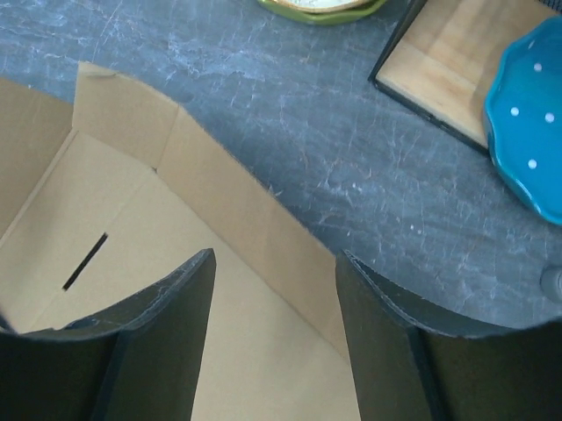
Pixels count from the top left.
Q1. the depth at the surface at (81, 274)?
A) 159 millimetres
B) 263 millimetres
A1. B

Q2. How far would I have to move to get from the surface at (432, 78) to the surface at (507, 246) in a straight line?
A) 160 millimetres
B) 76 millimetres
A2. A

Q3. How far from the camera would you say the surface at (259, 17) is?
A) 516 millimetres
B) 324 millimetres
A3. B

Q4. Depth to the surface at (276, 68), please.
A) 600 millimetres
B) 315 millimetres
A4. B

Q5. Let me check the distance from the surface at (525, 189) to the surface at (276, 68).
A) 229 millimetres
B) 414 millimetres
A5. A

